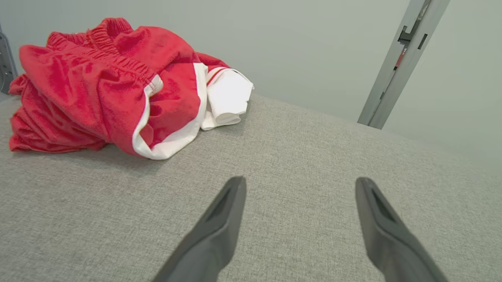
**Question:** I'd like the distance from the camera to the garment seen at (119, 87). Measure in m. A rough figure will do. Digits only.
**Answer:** 0.21

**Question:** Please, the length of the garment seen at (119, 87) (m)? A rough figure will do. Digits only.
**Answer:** 0.28

